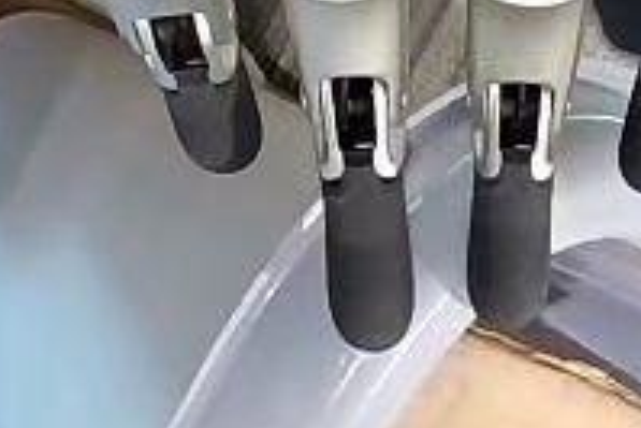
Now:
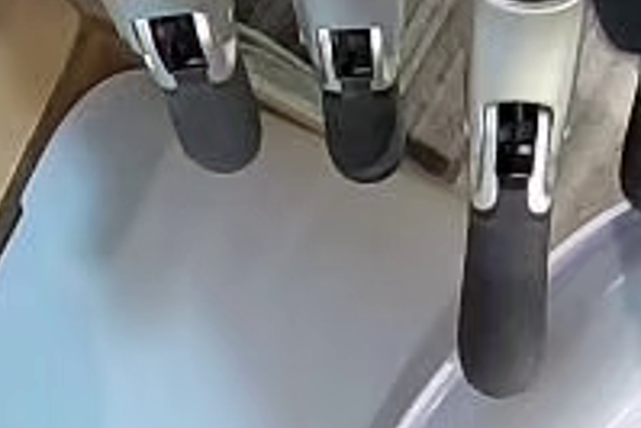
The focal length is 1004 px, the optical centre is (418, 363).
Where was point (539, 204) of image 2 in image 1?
moved
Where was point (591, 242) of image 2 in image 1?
[425, 131]
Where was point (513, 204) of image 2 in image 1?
moved
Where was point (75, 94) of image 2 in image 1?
out of view
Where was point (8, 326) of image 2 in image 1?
out of view
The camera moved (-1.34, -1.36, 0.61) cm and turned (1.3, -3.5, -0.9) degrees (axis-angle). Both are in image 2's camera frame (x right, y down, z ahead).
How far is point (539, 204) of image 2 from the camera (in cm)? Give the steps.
In image 1: it moved, so can't triangulate
Depth ≈ 12.4 cm
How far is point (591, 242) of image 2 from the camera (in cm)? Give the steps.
In image 1: (425, 131)
Lens distortion: small
Without the rotation = (425, 131) rotated by (-1.3, 3.5, 0.9) degrees = (490, 155)
Disparity in x = 490 - 591 = -101 px
Pixels from centre = 490 - 418 = 72 px
Depth = (focal length · move right - pixels from centre · move ahead) / disparity = (1004 · (-1.34) - 72 · 0.61) / (-101) = (-1345.36 - 43.92) / (-101) = -1389.28 / (-101) = 13.8 cm
